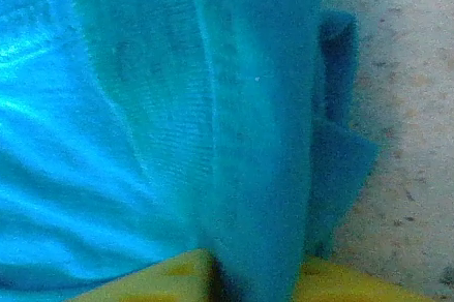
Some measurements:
What two moves in the plane normal to the approach direction would put the TCP in line with the t-shirt seen at x=217, y=96? Reply in plain English. Answer: I'd say 0.5 centimeters to the left and 4.2 centimeters up.
What's the distance from my viewpoint to the t-shirt seen at x=217, y=96? Reply in plain English. Answer: The depth is 7.6 centimeters.
